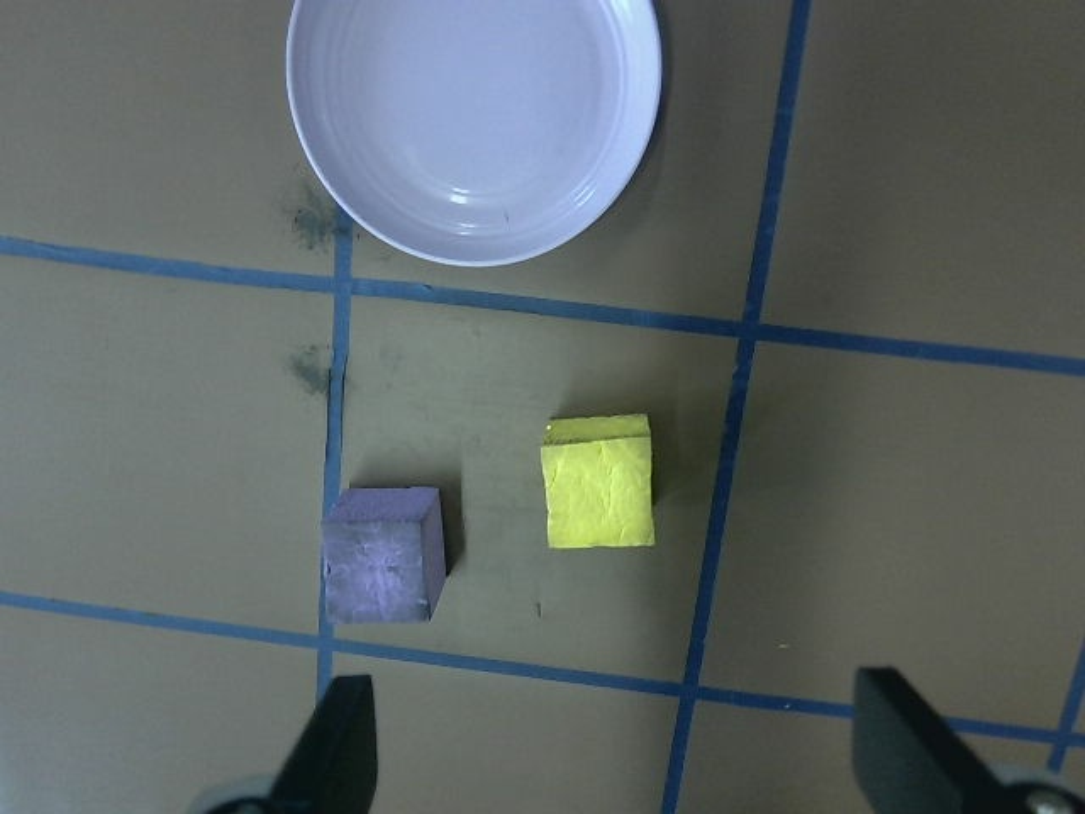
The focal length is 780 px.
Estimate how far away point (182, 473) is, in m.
0.47
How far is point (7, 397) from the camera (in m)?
0.47
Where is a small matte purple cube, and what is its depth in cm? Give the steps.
Position in the image: (382, 535)
Edges: (381, 489), (387, 619)
Size in pixels = √((387 - 381)² + (619 - 489)²) = 130 px
Actual size ≈ 7.3 cm
Distance from the camera = focal length × actual size / size in pixels = 780 × 7.3 / 130 = 43.8 cm
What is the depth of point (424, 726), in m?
0.51
